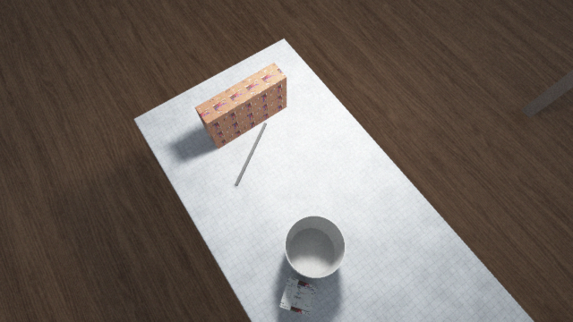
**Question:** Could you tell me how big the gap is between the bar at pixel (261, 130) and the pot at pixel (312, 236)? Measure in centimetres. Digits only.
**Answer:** 20.4

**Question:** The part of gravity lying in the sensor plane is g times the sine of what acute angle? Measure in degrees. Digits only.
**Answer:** 22

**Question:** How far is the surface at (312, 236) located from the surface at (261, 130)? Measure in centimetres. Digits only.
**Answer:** 34.3

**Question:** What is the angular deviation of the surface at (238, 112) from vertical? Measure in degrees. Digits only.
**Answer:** 0

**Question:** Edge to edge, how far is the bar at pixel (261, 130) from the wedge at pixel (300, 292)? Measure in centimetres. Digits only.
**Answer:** 28.0

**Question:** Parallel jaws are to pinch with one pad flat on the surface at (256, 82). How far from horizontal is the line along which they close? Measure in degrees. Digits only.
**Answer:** 90

